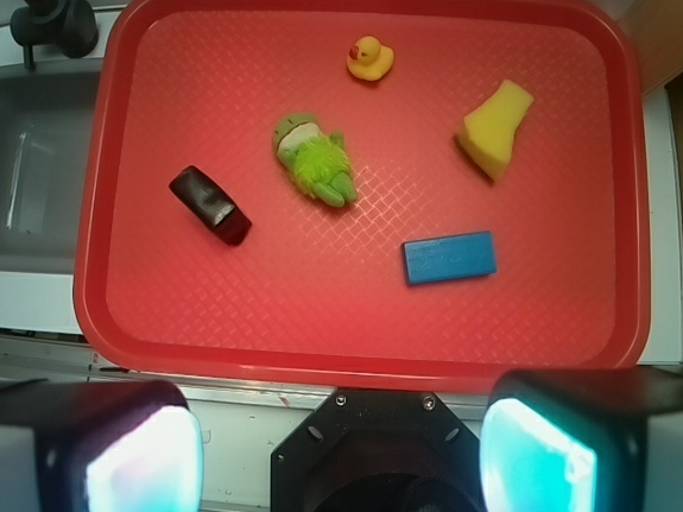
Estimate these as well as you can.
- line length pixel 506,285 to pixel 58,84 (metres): 0.391
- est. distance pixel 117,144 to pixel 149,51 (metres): 0.082
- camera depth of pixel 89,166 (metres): 0.280
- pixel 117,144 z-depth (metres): 0.291
